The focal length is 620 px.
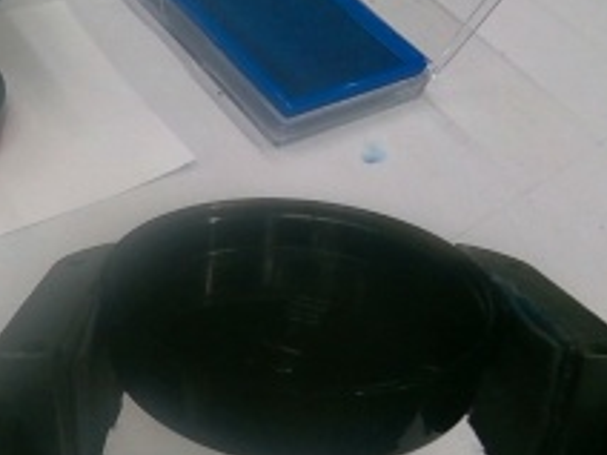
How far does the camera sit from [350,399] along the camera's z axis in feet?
0.23

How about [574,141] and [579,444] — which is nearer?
[579,444]

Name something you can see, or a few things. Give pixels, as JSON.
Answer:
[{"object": "round black cap", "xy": [290, 347]}]

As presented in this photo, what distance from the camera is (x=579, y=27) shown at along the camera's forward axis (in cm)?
38.9

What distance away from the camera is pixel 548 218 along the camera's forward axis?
0.868 ft

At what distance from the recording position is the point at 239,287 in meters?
0.09

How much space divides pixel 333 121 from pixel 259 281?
17.5 cm

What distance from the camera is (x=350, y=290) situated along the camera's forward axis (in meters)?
0.09

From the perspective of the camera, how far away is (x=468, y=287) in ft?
0.28

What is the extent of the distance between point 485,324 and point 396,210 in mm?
159

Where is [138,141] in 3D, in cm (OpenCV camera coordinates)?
(-6.0, -3.1, 22.3)

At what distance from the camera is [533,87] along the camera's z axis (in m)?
0.33

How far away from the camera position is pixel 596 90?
0.34 metres

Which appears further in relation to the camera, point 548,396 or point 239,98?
point 239,98

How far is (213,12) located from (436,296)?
0.21m

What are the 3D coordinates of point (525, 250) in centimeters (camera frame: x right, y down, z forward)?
(8.4, 0.9, 24.8)

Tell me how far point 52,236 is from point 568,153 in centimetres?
23.0

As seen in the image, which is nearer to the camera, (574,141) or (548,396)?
(548,396)
